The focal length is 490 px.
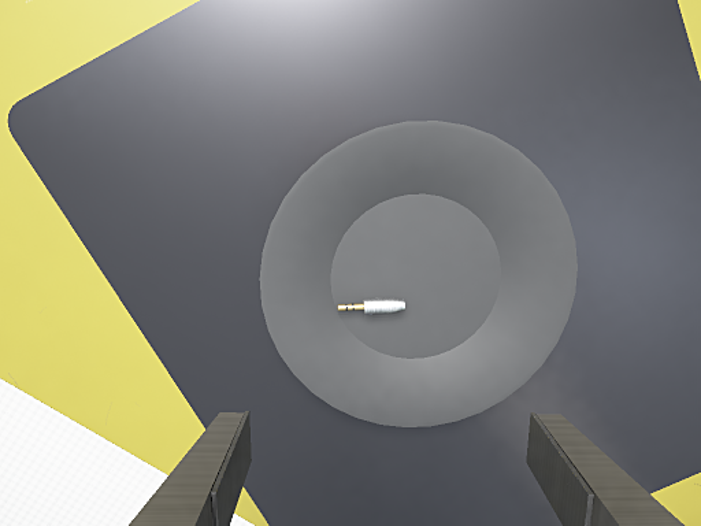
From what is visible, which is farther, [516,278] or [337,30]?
[516,278]

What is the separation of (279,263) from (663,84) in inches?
8.16

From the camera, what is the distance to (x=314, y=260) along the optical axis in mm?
244

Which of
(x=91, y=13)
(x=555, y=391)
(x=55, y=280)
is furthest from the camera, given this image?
(x=555, y=391)

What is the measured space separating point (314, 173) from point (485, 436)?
18.1 cm

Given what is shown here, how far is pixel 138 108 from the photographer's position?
0.231 meters

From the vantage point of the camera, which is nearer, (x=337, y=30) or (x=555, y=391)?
(x=337, y=30)

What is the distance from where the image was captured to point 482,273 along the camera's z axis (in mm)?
254

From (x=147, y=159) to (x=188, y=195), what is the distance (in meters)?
0.025

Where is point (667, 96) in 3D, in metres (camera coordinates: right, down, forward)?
(0.156, -0.082, 0.239)

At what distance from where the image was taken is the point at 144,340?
26.0 centimetres

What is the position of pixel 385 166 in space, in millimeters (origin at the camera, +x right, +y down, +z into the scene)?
(17, -46, 231)

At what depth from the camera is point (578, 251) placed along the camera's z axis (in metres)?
0.257

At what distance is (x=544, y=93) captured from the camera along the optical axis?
0.236 metres

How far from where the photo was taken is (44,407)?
41.00 inches

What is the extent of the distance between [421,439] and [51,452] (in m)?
1.100

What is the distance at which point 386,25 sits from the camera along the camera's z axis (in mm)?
226
